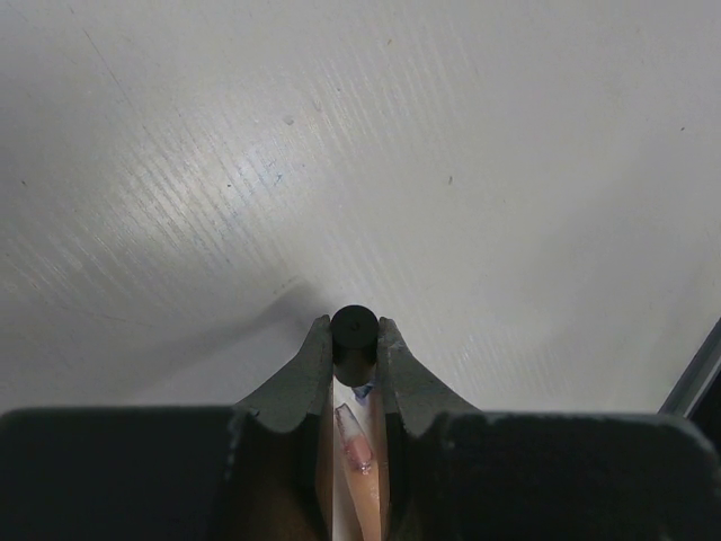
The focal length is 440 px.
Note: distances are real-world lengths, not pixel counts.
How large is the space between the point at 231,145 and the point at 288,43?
0.04 metres

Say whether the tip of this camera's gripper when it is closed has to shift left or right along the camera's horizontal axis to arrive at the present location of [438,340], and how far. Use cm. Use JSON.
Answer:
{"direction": "right", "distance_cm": 3.5}

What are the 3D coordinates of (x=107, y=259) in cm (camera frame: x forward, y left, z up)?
(12.4, 7.2, 0.5)

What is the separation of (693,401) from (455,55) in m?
0.36

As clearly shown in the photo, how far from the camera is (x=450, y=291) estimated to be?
0.20m

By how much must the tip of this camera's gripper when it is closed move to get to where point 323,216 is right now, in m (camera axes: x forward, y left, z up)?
(0.009, 0.012, 0.039)

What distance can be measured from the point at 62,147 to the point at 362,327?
94 mm

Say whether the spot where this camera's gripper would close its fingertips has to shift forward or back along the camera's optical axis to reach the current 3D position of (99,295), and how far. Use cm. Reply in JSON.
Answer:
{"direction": "back", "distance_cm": 2.6}

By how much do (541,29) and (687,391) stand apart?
0.32 meters

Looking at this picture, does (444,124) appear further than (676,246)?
No

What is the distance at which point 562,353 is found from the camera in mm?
252

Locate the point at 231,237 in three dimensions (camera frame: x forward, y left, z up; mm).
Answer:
(141, 42, 13)

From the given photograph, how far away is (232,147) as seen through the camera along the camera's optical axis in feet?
0.45

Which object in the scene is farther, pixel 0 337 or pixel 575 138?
pixel 575 138

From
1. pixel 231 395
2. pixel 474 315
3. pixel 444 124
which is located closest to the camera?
pixel 231 395

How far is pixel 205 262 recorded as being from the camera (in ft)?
0.45

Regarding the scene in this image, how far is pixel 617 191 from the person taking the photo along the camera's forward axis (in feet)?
0.85

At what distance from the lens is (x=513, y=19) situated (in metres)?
0.19

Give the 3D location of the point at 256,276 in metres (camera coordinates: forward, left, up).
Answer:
(0.148, 0.036, 0.000)

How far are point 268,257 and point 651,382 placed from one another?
31.1 cm

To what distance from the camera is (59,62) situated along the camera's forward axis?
0.366 ft

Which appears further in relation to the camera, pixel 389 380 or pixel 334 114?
pixel 334 114

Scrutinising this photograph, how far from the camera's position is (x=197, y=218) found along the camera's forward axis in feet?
0.44

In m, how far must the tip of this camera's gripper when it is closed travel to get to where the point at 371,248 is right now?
0.04

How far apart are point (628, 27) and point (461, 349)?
0.662ft

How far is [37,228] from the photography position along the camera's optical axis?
0.374 ft

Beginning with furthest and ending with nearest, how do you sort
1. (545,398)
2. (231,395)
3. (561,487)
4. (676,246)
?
(676,246), (545,398), (231,395), (561,487)
